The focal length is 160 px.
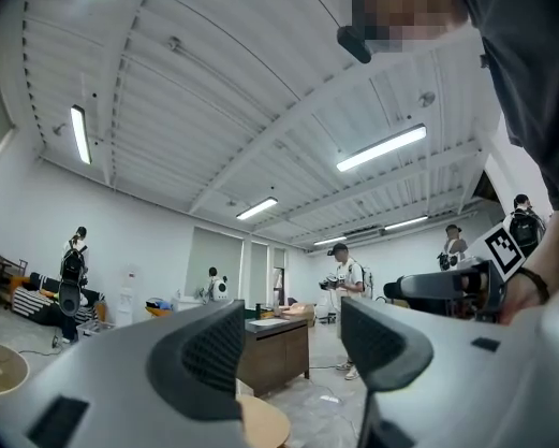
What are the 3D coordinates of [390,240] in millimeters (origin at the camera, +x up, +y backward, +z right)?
(-519, -4412, 3449)

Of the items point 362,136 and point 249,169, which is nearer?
point 362,136

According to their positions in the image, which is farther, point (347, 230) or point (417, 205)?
point (347, 230)

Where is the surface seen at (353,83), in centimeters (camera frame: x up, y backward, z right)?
(125.5, -107.3, 63.0)

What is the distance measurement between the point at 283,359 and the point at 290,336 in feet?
0.760

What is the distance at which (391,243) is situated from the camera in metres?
4.371

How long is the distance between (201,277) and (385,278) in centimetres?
518.7

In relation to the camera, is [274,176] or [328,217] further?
[328,217]

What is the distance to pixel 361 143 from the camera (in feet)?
6.263

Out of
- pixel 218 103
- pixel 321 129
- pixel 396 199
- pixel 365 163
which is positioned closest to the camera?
pixel 218 103

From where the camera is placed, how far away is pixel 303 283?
17.074 feet

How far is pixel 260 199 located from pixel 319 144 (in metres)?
1.765

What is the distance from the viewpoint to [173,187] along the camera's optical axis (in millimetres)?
2967

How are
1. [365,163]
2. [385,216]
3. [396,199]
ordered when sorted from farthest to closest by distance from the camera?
[385,216], [396,199], [365,163]

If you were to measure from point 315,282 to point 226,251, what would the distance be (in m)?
2.959

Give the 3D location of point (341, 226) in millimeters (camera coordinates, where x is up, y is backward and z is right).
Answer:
(-66, -4599, 1846)

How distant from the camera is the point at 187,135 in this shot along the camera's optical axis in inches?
73.65

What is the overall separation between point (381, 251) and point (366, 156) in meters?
3.916

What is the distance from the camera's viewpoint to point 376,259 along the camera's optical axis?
4576 millimetres

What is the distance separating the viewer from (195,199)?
338.1cm

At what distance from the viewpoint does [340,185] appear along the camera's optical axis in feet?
9.366

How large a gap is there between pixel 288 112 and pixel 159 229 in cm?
345.5

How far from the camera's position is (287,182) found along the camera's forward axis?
2.833m
